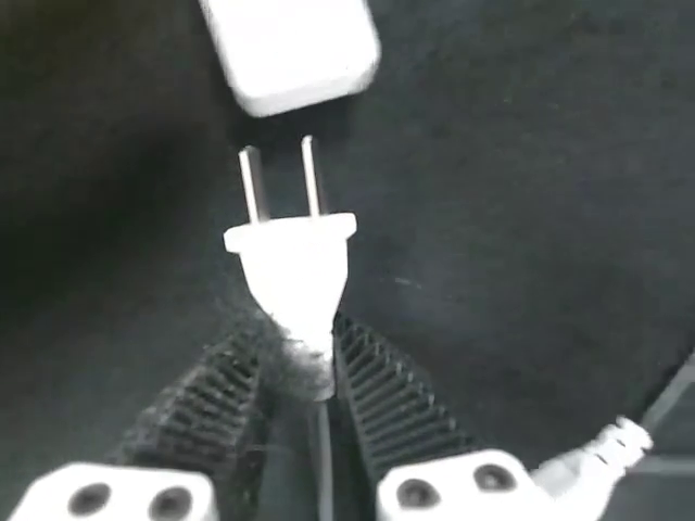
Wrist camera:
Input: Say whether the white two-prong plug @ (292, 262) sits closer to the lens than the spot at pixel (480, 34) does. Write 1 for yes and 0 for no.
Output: 1
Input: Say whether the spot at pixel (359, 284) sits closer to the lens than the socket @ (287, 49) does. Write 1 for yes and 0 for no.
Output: 0
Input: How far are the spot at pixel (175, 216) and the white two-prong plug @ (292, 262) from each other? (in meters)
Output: The distance is about 0.037m.
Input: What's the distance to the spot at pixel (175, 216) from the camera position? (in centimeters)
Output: 12.4cm.
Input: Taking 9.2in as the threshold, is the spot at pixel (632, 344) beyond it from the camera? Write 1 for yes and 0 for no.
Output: 0
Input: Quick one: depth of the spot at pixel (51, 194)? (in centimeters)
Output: Estimated at 11.9cm.
